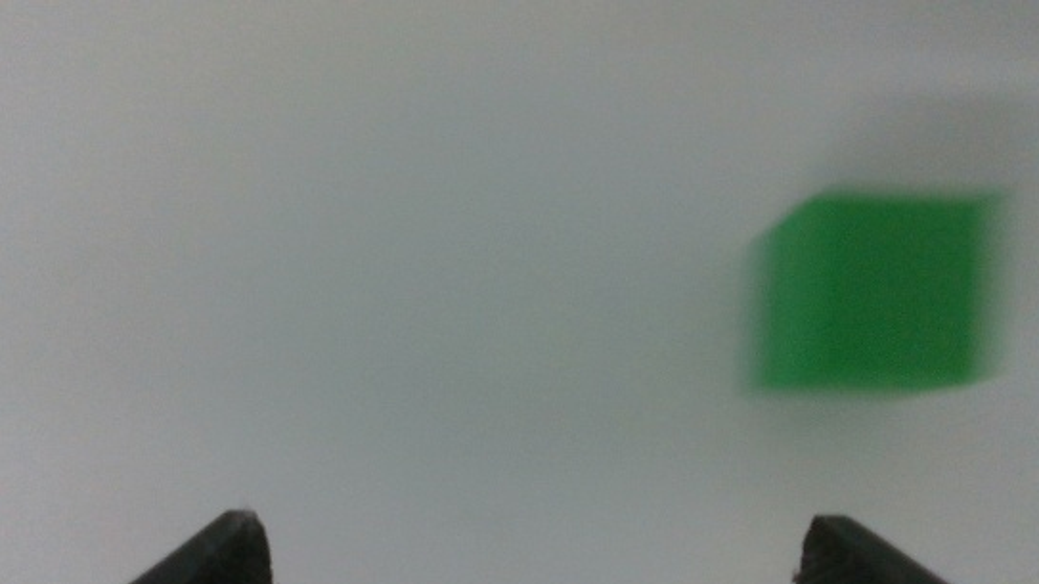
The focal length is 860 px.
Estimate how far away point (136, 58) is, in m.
0.286
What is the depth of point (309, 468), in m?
0.276
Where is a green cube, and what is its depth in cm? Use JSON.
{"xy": [877, 270], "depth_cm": 22.4}
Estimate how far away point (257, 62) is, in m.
0.286
